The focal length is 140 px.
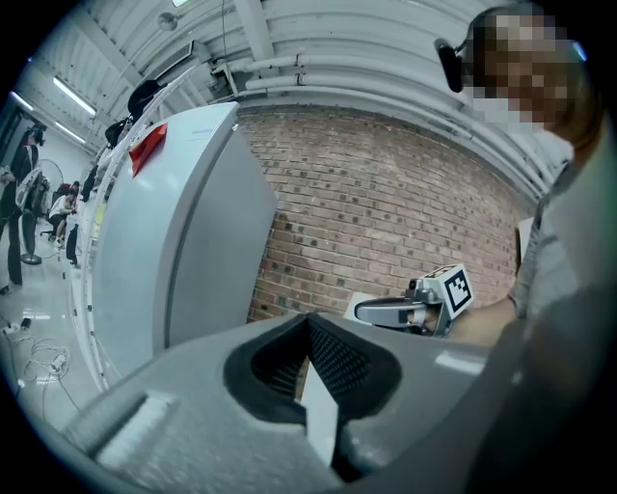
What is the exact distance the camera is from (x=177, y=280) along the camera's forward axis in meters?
0.255

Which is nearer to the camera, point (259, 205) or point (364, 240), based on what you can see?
point (259, 205)

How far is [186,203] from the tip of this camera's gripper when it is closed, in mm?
314

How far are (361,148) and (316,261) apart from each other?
2.753 feet

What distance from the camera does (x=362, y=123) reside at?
3.014ft

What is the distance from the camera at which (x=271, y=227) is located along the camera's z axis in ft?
2.751

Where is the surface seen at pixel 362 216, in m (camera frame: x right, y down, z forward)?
(0.311, -0.160, 0.796)

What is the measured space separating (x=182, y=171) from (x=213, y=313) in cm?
41.8

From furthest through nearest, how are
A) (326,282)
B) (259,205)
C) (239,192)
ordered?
(326,282) → (259,205) → (239,192)

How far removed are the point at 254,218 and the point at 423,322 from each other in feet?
1.948

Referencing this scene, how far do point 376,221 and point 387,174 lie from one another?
350mm

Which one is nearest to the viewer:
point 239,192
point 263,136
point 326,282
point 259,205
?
point 239,192

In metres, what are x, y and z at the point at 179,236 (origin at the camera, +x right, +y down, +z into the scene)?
(-0.266, -0.016, 0.243)

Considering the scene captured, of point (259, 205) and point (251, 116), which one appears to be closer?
point (259, 205)

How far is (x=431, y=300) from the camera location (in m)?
0.173

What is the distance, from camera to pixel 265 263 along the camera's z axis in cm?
80.6

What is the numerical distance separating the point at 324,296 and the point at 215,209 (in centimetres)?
64.2

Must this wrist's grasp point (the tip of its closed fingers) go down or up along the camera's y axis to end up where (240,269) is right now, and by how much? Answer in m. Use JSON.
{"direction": "down", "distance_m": 0.046}

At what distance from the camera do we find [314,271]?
77.4 cm

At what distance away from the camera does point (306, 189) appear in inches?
33.74

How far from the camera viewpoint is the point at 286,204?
85.4 cm

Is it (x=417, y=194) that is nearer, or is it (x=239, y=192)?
(x=239, y=192)

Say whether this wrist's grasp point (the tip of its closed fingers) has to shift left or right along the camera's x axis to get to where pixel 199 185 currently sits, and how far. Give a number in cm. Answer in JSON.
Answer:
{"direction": "left", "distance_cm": 24.8}

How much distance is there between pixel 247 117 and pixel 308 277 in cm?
153.4

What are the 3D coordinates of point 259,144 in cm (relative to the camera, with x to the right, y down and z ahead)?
(-37.7, -77.7, 96.5)

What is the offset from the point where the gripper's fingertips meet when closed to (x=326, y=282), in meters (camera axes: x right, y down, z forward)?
(0.087, 0.148, 0.649)

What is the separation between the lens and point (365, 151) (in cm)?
86.8
